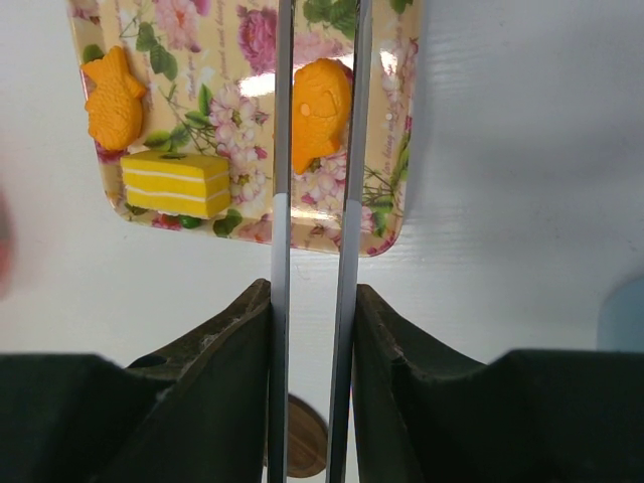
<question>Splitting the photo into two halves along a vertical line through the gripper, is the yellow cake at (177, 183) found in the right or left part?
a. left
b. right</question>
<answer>a</answer>
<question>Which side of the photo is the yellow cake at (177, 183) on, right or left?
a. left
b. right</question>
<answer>a</answer>
